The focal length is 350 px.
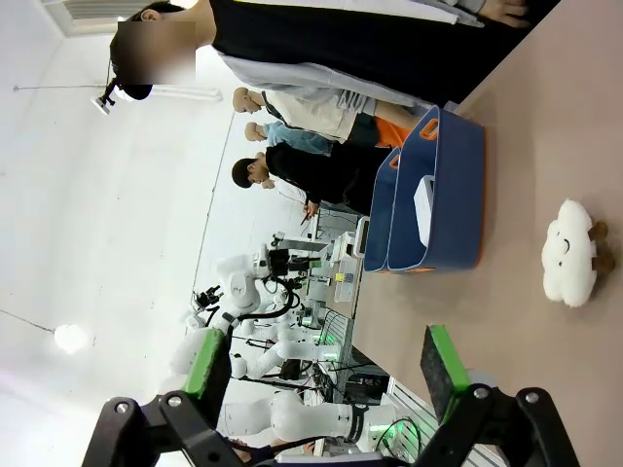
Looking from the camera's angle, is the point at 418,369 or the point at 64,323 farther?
the point at 64,323

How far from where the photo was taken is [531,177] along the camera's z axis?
0.404 m

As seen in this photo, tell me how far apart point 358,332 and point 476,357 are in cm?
73.4

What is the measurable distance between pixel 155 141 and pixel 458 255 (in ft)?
16.419

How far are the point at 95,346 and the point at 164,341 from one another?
101.3cm

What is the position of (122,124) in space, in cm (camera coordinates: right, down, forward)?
(-273.2, -167.3, 437.3)

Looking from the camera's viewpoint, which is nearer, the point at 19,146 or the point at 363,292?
the point at 363,292

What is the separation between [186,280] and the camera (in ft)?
15.546

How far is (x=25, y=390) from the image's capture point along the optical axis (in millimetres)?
3414

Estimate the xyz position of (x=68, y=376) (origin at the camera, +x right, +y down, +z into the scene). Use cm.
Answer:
(-340.1, 189.4, 383.1)

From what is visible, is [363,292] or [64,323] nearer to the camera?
[363,292]

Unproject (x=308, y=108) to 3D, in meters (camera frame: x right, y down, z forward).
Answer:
(-0.026, -0.817, 2.082)

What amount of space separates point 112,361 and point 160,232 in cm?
198.0

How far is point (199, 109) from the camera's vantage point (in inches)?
193.72

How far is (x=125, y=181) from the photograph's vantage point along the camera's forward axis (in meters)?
4.394

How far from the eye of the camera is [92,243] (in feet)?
13.641

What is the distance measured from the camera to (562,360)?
297 mm

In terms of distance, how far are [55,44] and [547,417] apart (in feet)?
20.017

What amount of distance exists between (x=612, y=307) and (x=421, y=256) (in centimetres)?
45.3

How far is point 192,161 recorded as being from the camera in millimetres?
4834

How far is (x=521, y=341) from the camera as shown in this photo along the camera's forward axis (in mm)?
376

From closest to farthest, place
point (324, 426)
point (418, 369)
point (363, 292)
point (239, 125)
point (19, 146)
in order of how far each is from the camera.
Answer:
point (418, 369), point (324, 426), point (363, 292), point (19, 146), point (239, 125)

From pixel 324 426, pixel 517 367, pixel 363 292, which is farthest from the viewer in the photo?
pixel 363 292
